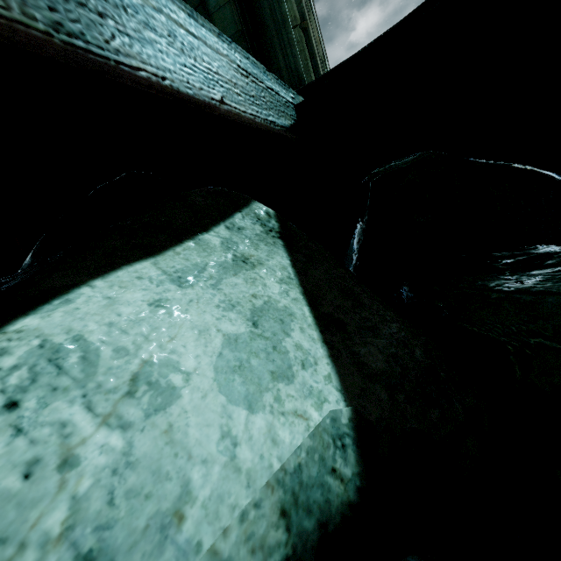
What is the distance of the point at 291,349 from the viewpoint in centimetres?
118

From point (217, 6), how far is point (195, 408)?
542cm

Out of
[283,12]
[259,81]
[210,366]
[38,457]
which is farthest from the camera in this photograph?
[283,12]

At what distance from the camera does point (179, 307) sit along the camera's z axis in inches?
44.2

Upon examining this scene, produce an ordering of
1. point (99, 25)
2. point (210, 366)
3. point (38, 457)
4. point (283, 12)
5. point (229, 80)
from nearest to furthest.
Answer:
point (38, 457), point (210, 366), point (99, 25), point (229, 80), point (283, 12)

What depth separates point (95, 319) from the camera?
938 mm

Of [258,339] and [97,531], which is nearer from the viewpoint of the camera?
[97,531]

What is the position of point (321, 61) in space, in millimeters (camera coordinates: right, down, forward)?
(1142, -6128, 7859)

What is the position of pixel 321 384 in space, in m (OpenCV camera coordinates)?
(0.16, 0.40, 1.09)

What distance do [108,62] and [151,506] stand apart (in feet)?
4.77

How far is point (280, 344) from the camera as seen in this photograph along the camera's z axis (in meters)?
1.17

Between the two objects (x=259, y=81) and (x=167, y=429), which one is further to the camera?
(x=259, y=81)

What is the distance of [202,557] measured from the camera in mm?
585

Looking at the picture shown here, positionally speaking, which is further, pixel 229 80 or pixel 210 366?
pixel 229 80

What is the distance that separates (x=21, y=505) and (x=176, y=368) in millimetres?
414

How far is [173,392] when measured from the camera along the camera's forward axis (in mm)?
815

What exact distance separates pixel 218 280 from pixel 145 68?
0.99 meters

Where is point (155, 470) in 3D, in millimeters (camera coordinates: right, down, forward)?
(-291, 442, 653)

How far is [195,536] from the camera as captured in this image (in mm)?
603

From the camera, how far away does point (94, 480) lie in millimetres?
603

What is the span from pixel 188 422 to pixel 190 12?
2.17m

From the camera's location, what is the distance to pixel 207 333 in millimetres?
1060

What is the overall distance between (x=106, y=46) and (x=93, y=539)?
1.54 m
